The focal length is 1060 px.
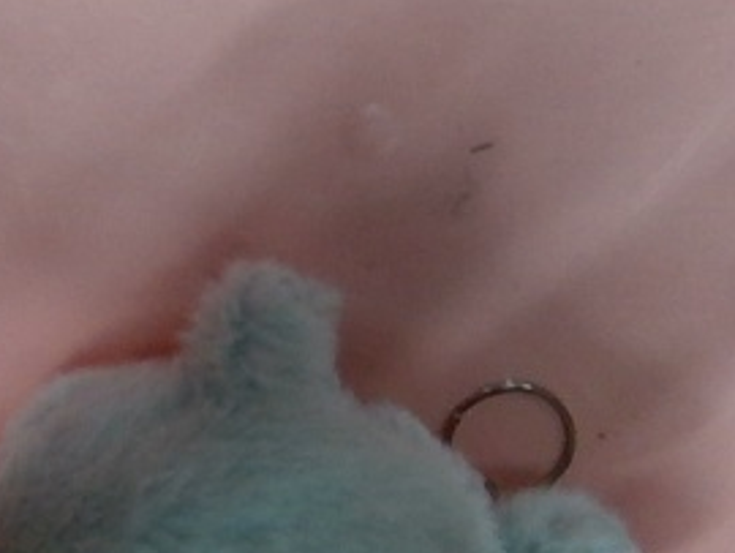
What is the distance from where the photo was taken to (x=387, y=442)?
0.515 ft

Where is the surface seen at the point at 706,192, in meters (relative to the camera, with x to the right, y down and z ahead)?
(0.058, -0.015, 0.182)

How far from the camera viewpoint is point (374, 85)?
0.171 m

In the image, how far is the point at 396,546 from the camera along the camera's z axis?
0.148 metres

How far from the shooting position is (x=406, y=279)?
18.6 cm

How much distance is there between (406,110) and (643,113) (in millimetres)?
40

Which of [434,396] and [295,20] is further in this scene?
[434,396]

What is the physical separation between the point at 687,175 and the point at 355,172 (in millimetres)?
57

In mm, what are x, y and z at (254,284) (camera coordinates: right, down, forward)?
(-18, 1, 167)

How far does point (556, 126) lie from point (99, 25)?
76mm

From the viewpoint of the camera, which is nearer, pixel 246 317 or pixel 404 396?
pixel 246 317

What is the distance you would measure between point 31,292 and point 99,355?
0.016 metres

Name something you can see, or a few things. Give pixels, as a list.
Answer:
- metal key ring [510, 426]

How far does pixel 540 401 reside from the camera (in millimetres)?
197

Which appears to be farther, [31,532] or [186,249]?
[186,249]

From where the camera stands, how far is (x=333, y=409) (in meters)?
0.159

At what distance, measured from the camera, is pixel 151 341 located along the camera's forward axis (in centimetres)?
18.8

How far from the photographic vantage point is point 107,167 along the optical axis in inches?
6.87
